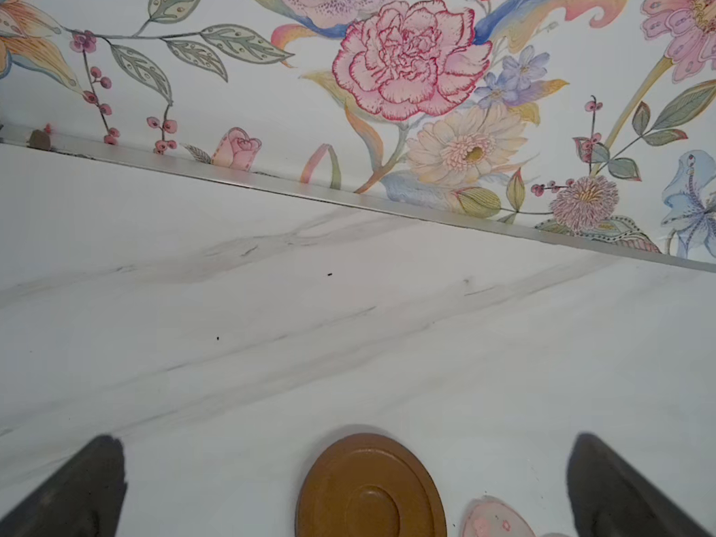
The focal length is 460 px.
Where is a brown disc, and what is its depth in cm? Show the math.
Location: (368, 524)
Opposite edges: (295, 527), (446, 527)
Size in pixels = 446 - 295 = 151 px
Real size: about 10.9 cm
Depth = focal length * real size / size in pixels = 460 * 10.9 / 151 = 33.2 cm
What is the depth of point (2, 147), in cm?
47.1
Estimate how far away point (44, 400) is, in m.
0.332
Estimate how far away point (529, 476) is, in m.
0.381
